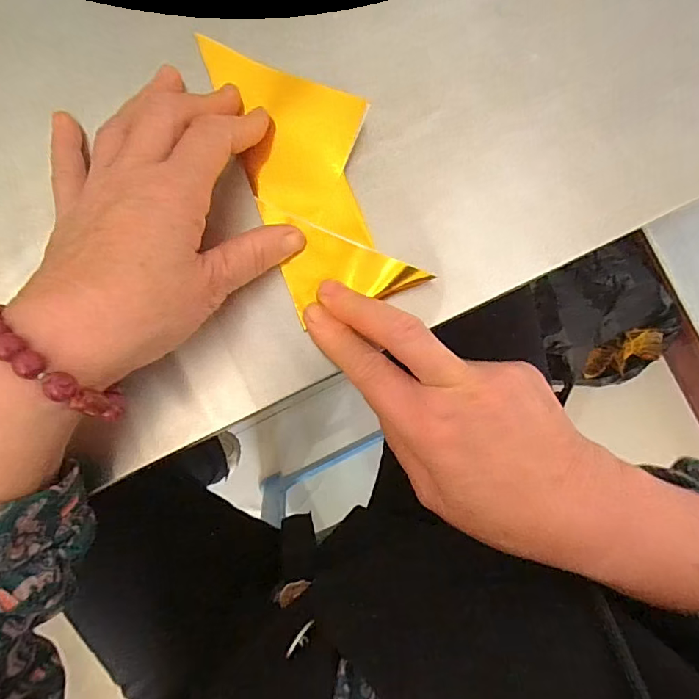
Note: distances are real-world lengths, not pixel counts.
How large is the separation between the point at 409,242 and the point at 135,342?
0.476 feet

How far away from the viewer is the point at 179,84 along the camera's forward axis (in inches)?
10.03

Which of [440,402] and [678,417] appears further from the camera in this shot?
[678,417]

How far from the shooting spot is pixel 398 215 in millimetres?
256

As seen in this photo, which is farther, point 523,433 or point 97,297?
point 523,433

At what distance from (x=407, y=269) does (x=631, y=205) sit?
0.129m

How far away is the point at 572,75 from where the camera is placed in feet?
0.855

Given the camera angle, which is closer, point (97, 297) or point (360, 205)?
point (97, 297)

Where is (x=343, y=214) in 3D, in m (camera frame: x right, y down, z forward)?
(-0.003, -0.073, 0.254)

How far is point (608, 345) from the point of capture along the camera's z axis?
0.953 metres

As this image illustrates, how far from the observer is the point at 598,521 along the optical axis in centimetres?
20.1

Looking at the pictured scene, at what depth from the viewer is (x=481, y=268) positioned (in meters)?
0.254

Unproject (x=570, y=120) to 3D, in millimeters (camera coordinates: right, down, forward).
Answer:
(120, -124, 257)

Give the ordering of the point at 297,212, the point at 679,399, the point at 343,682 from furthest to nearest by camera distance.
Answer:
1. the point at 679,399
2. the point at 297,212
3. the point at 343,682

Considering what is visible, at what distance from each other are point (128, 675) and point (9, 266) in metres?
0.357

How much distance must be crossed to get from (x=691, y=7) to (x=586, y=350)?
2.361 ft

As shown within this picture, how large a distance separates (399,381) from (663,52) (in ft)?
0.776

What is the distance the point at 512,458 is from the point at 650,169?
18.1cm

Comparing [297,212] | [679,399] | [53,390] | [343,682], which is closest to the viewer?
[53,390]

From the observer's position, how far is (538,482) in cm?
20.2

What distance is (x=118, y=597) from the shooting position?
0.417 meters

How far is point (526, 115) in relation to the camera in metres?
0.258

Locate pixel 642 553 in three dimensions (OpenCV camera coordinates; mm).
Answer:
(126, 88, 203)
